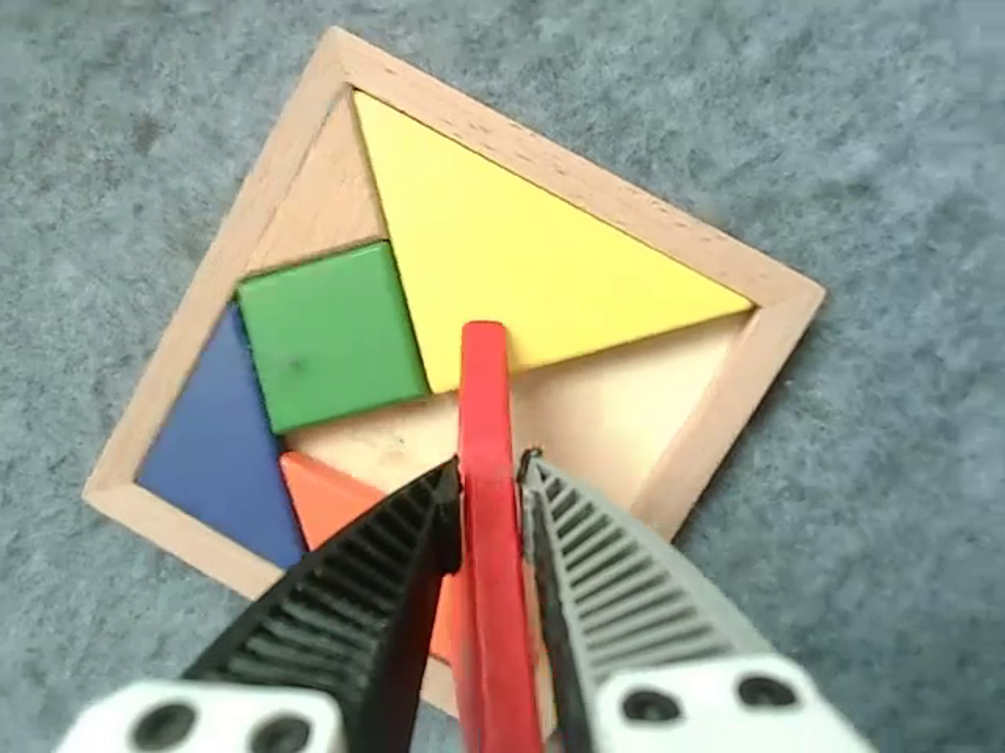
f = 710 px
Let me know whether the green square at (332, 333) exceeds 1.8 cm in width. Yes
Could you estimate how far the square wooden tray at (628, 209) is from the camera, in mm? About 145 mm
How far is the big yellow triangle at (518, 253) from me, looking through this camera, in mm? About 148 mm
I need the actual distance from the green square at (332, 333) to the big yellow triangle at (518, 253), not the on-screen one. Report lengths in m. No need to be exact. About 0.04 m
